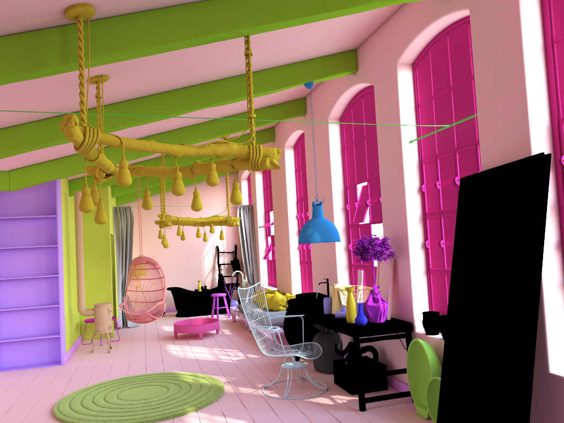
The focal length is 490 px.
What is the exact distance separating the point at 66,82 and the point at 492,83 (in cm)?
363

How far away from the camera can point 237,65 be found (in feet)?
17.7

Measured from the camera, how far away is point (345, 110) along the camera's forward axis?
7.12 meters

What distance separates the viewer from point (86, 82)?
4507mm

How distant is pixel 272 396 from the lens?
17.8ft

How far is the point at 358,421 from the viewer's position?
15.1ft

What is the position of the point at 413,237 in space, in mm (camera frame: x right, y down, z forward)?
(1399, 213, 5202)

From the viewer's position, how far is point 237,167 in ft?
12.7

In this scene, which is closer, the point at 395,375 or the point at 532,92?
the point at 532,92

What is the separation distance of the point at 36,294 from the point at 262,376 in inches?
158

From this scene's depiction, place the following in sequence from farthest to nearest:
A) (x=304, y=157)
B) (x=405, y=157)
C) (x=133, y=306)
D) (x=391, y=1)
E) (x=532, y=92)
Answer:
(x=133, y=306) → (x=304, y=157) → (x=405, y=157) → (x=391, y=1) → (x=532, y=92)

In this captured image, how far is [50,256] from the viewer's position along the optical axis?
787cm

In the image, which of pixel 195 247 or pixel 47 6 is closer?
pixel 47 6

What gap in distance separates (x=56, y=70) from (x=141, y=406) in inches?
140

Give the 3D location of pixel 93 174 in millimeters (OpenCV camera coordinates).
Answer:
(-1735, -394, 4493)

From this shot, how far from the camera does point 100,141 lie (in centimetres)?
319

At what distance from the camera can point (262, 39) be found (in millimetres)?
4840

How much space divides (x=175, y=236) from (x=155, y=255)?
2.48 ft

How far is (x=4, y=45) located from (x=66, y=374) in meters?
5.21

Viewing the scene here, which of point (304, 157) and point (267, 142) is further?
point (267, 142)

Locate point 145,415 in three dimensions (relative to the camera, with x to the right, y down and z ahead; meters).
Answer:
(-1.37, 2.00, 4.92)

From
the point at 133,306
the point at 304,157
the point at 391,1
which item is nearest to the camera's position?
the point at 391,1

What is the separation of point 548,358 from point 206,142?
289 inches
